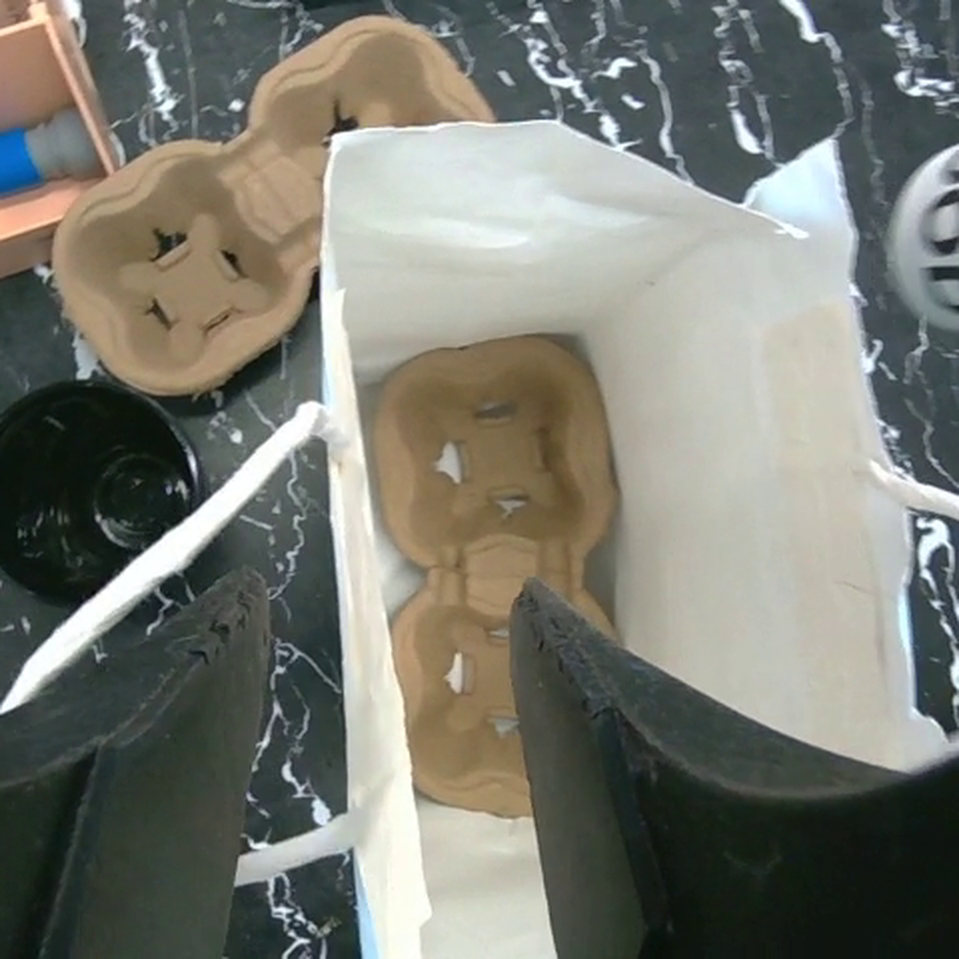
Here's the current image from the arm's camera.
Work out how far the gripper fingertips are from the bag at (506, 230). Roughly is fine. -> Distance is 12 centimetres.
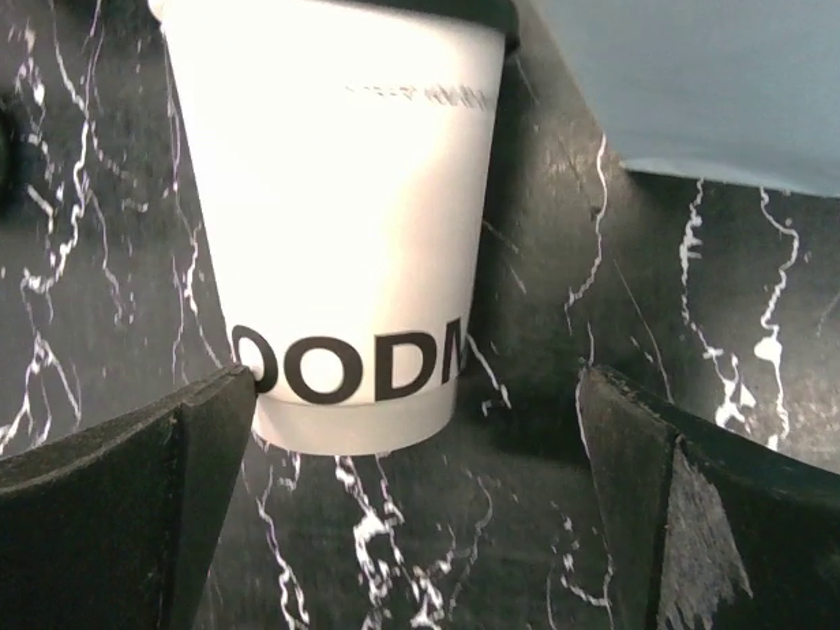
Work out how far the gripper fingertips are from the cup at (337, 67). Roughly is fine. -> Distance is 7 centimetres.
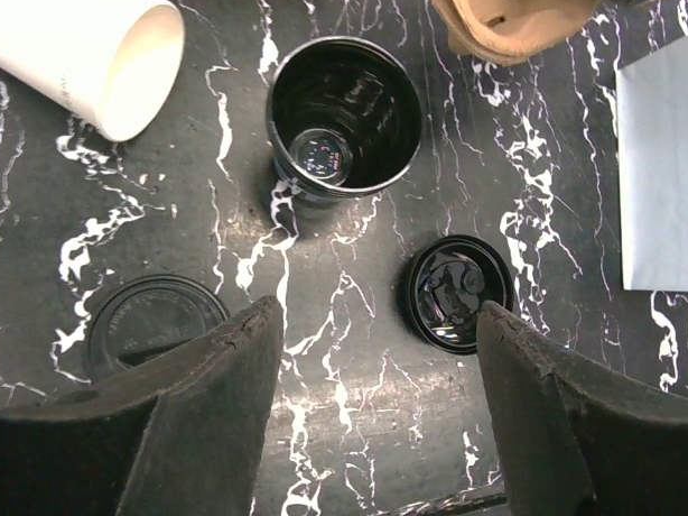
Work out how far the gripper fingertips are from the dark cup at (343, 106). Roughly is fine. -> Distance is 21 centimetres.
